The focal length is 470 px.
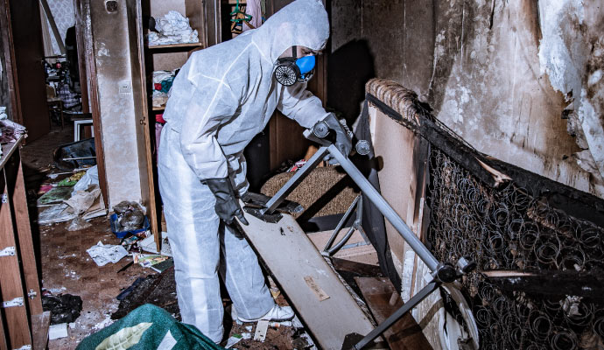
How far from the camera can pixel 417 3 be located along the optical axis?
273cm

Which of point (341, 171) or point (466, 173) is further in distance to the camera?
point (341, 171)

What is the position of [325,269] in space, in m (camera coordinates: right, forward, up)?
(0.10, 2.11, -0.42)

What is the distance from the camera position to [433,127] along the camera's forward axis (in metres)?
1.88

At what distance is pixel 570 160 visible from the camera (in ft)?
5.72

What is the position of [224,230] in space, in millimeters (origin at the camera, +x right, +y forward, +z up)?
(-408, 2484, -293)

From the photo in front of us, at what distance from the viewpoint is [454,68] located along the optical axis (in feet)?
7.91

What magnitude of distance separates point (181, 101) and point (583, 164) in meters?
1.65

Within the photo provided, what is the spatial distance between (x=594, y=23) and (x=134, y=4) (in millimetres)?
2827

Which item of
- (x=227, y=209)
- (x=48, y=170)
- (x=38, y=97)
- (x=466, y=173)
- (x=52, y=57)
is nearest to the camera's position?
(x=466, y=173)

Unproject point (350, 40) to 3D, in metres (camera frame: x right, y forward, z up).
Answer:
(0.40, 3.84, 1.09)

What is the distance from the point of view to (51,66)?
8.13 m

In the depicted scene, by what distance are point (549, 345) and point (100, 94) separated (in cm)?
351

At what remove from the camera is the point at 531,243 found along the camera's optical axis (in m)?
1.37

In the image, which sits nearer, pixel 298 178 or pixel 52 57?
pixel 298 178

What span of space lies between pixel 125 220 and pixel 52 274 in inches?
25.7

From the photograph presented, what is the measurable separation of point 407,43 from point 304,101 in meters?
0.88

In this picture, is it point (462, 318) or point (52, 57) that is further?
point (52, 57)

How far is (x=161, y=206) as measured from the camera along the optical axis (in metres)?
3.72

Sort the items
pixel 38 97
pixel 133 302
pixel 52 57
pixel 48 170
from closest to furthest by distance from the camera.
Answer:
pixel 133 302
pixel 48 170
pixel 38 97
pixel 52 57

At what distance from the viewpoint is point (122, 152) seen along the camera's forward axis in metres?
3.95

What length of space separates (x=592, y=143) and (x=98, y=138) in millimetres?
3469

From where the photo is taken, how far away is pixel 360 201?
3008 millimetres
